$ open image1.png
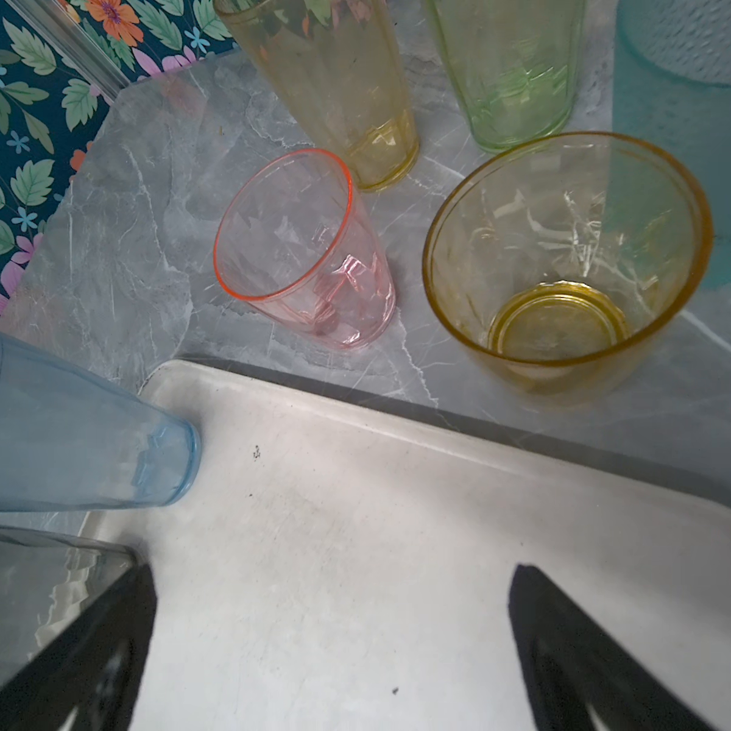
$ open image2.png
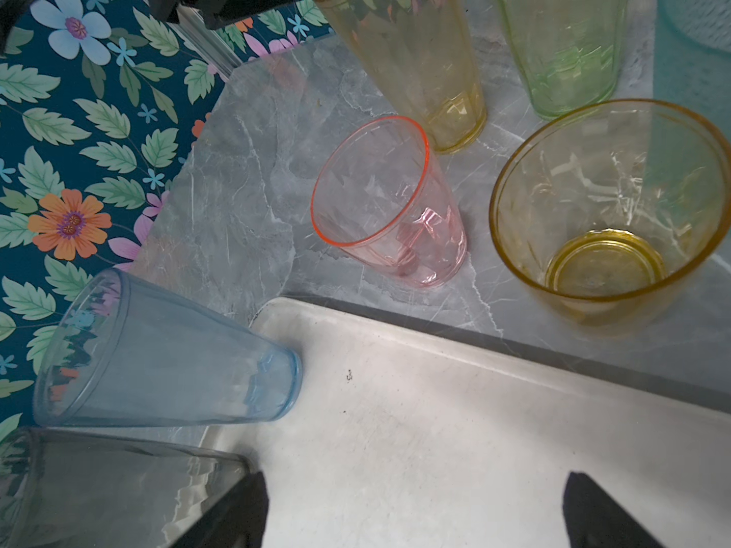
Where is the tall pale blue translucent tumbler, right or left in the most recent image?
left
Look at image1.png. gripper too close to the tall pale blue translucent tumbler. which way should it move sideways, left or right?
right
